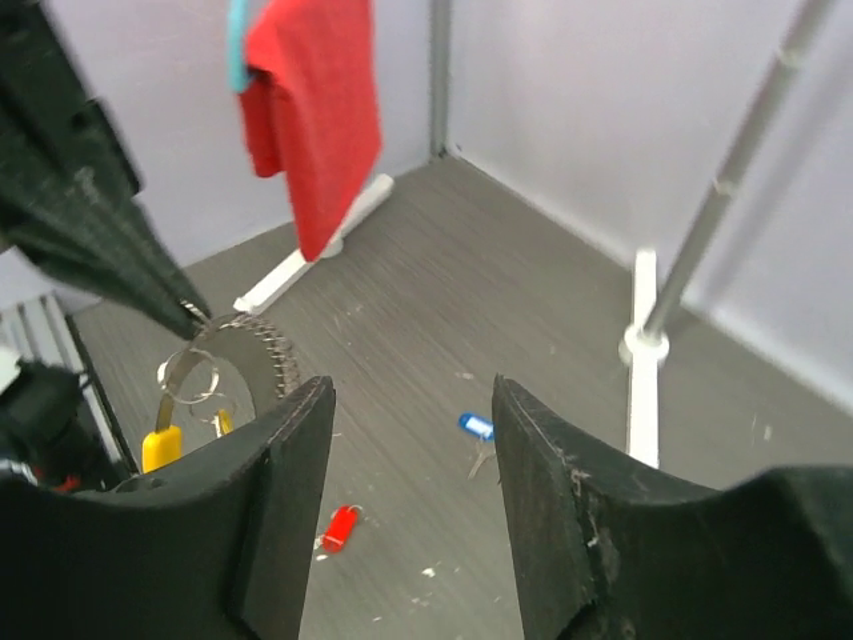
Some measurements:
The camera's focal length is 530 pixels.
> Along the gripper's forward direction, how far do the fingertips have left to the red shirt at pixel (x=309, y=106) (millimetres)? Use a full sentence.
In the pointing direction, the distance still to close between the jaws and the red shirt at pixel (x=309, y=106) is 401mm.
> Estimate the left/right move needed to align the gripper with the red shirt at pixel (x=309, y=106). Measure in millimetres. Use a full sentence.
The arm's lateral step to align the jaws with the red shirt at pixel (x=309, y=106) is 103mm left.
